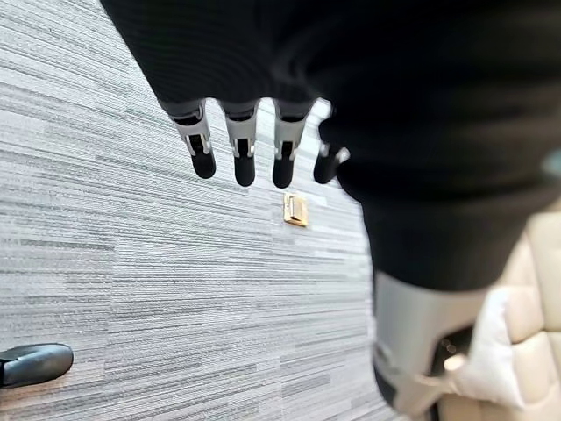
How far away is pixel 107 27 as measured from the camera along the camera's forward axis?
0.626 metres

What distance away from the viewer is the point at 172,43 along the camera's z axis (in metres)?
0.068

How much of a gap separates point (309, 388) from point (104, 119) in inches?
35.29

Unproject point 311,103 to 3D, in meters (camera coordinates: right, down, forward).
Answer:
(0.009, -0.042, 0.096)

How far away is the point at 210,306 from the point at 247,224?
24.1 cm

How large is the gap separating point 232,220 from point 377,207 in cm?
71.5

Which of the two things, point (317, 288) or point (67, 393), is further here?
point (317, 288)

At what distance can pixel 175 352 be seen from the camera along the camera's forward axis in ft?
2.012

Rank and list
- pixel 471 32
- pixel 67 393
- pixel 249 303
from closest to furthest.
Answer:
pixel 471 32 < pixel 67 393 < pixel 249 303

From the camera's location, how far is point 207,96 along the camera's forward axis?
0.089m

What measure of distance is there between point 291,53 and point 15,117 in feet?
2.270

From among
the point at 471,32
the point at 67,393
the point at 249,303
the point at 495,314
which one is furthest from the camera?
the point at 495,314

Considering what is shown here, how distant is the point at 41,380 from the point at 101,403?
0.370 feet

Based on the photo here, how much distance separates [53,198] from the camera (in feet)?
1.713

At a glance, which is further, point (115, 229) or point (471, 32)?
point (115, 229)

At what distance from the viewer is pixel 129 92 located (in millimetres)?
629

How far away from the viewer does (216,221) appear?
2.378ft

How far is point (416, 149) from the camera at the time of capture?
1.97 inches

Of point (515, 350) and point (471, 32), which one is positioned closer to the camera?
point (471, 32)

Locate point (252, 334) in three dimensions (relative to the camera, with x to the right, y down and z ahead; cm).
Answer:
(-9.2, 29.2, 74.3)

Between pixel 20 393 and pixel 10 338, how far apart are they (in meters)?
0.093

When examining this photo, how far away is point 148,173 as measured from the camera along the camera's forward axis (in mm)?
635

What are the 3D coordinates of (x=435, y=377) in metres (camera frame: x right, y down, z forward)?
(0.038, 0.038, 0.070)
